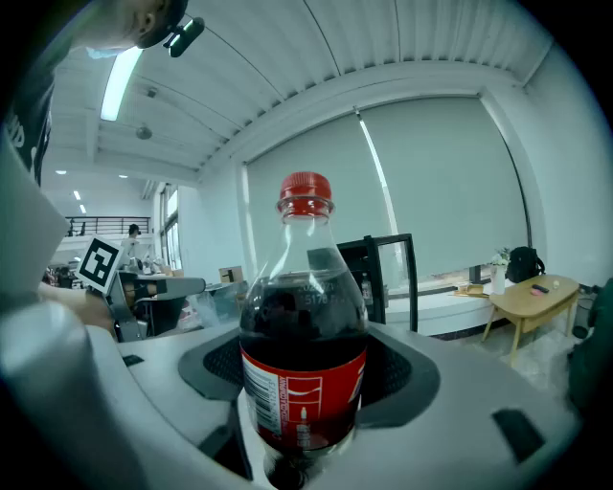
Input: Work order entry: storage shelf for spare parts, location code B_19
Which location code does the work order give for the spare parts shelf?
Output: B_19
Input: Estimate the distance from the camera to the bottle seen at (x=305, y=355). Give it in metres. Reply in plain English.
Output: It's roughly 0.06 m from the lens.
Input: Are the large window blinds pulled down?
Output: Yes, the large blinds are pulled down.
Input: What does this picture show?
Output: A wide-angle view of a bright indoor room, with a red-capped bottle of dark liquid up close, large pale blinds behind it, a small wooden table to the right and a person partly visible at the upper left.
